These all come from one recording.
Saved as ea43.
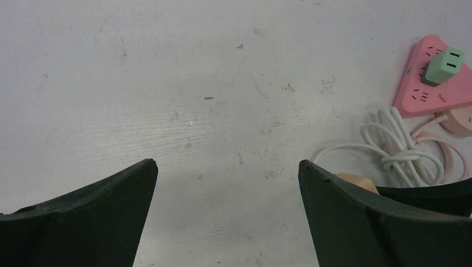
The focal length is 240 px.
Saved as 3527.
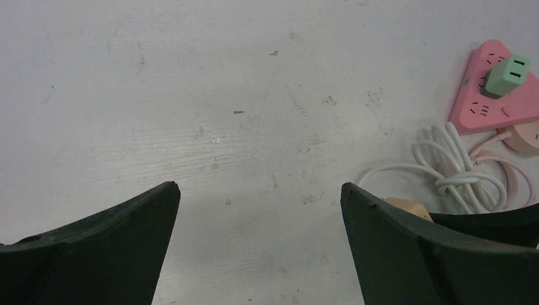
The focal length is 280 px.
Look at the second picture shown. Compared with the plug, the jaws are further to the left in the image.
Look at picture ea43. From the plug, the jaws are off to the left as seen in the photo.
